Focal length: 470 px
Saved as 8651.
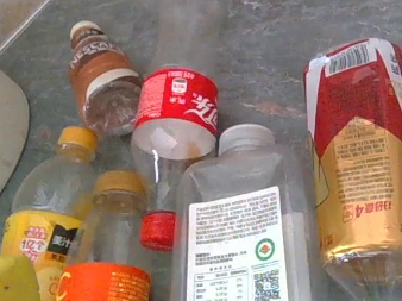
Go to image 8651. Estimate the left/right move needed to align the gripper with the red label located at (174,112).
Left 6.7 centimeters.
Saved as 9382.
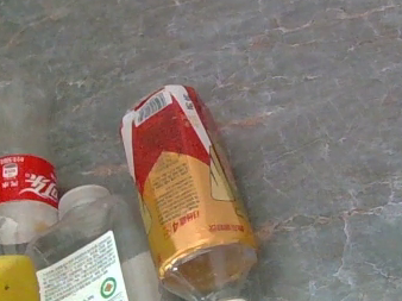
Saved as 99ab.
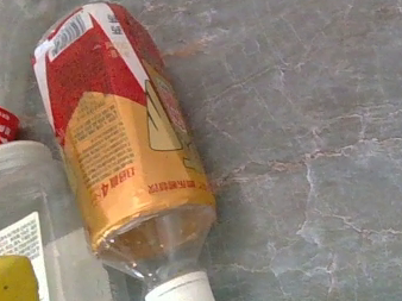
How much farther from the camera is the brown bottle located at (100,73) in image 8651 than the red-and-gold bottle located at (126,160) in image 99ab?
15.3 centimeters.
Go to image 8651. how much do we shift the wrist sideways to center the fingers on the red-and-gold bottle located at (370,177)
Right 5.4 centimeters.
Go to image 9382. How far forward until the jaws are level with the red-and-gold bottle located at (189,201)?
Approx. 16.7 centimeters.
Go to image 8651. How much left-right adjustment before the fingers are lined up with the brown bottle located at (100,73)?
Left 13.6 centimeters.
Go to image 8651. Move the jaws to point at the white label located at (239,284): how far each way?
Left 1.6 centimeters / down 12.9 centimeters.
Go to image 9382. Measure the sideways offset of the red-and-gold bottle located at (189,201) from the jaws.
Left 4.9 centimeters.
